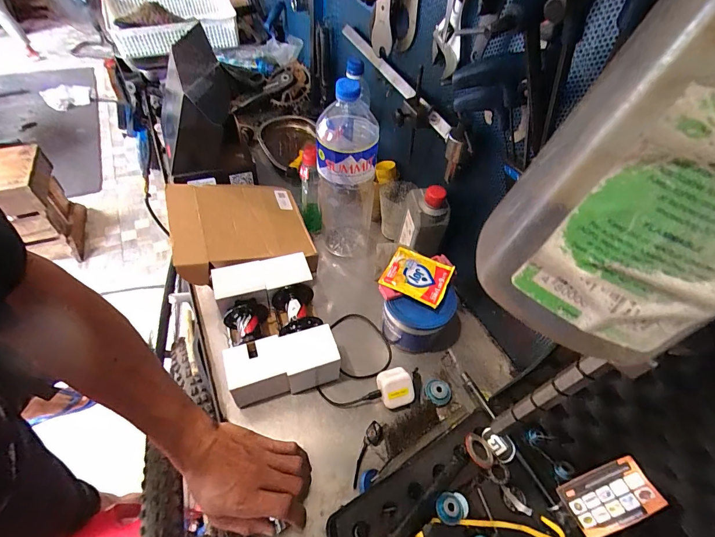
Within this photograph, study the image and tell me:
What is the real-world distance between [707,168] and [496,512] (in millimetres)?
457

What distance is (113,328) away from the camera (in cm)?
36.8

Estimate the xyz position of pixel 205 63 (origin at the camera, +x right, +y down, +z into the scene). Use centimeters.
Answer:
(-24.2, -32.4, 55.9)

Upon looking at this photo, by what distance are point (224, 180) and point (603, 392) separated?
27.69 inches

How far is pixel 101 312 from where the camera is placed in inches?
14.41

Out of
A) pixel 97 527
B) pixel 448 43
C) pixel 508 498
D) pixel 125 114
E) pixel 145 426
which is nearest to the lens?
pixel 145 426

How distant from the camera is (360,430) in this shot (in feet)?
1.580

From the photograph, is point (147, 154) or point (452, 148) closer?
point (452, 148)

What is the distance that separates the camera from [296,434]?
472 mm

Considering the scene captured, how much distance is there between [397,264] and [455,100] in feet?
0.767

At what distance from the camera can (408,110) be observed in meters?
0.536

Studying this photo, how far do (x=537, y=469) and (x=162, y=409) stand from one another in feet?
1.448

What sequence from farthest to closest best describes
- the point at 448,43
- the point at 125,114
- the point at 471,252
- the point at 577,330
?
the point at 125,114 > the point at 471,252 > the point at 448,43 > the point at 577,330

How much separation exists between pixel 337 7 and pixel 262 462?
2.679 ft

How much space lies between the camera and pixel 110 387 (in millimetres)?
359

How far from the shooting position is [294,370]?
450 millimetres

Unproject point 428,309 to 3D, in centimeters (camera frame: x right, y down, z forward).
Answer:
(10.1, 5.8, 50.2)

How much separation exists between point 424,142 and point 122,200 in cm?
188.2

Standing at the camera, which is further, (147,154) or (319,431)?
(147,154)

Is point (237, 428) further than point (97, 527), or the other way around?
point (97, 527)

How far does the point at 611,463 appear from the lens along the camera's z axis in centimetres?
37.7

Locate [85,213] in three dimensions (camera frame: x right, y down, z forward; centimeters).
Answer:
(-133.4, -27.0, 173.2)

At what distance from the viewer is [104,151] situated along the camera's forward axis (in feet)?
6.884
